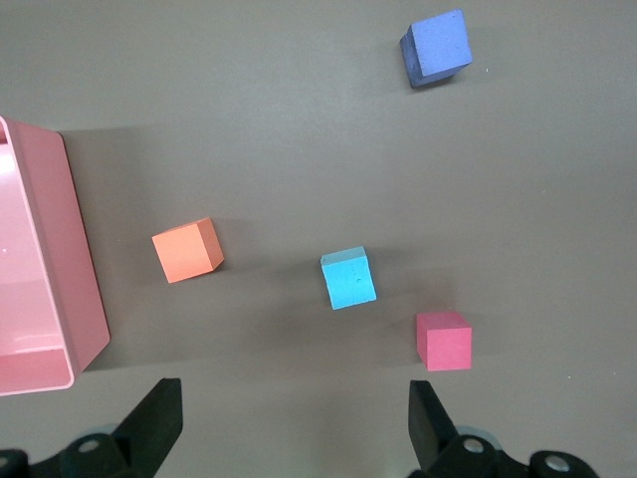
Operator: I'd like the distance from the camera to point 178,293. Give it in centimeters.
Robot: About 54.9 cm.
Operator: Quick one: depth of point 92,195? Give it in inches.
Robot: About 20.5 in.
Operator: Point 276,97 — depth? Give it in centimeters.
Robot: About 49.7 cm.
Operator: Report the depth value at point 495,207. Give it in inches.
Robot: About 20.7 in.
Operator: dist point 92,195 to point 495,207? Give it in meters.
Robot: About 0.550 m.
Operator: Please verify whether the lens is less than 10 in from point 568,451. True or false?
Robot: False.
